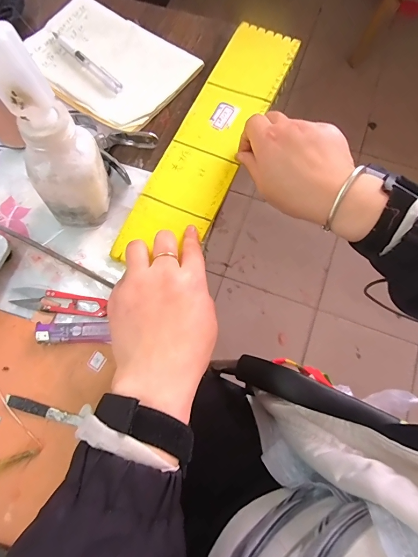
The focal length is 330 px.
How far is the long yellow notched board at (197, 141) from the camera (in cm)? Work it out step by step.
Endpoints: (249, 23), (119, 260)
Real span ~ 30.3 cm
Apparent span = sqrt((249 - 119)**2 + (260 - 23)**2) = 270 px
Distance from the camera = focal length * real span / apparent span = 330 * 30.3 / 270 = 37.0 cm
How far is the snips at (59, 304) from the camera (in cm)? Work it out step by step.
Endpoints: (10, 300), (106, 311)
Real span ~ 9.7 cm
Apparent span = sqrt((106 - 10)**2 + (311 - 300)**2) = 97 px
Distance from the camera = focal length * real span / apparent span = 330 * 9.7 / 97 = 33.0 cm
